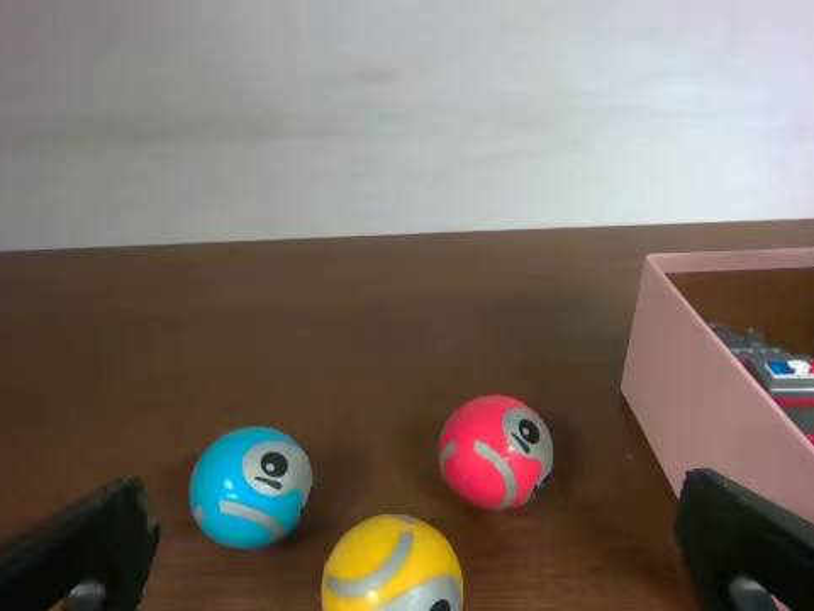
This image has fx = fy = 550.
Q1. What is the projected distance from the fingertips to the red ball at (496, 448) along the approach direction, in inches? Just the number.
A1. 5.5

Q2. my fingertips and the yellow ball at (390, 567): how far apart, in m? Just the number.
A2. 0.132

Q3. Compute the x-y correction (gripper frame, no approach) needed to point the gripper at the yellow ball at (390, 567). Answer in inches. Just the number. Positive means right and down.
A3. -0.4, 4.3

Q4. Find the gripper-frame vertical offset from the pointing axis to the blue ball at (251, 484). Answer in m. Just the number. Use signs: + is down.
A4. 0.111

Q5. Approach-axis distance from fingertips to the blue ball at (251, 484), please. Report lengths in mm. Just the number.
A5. 118

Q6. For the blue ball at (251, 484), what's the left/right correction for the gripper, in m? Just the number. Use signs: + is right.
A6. -0.076

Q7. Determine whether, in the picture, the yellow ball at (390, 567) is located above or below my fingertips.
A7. below

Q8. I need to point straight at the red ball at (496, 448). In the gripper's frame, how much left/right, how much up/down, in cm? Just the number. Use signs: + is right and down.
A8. 3.7, 10.8

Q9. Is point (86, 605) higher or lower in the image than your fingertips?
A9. lower

